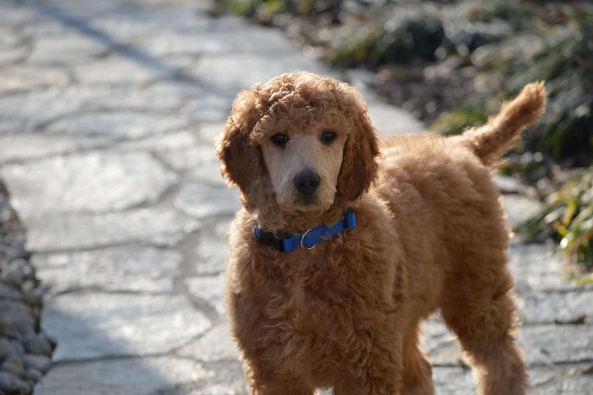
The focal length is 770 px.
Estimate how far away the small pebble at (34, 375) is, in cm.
368.9
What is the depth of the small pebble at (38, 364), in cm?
379.5
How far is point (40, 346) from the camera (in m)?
3.94
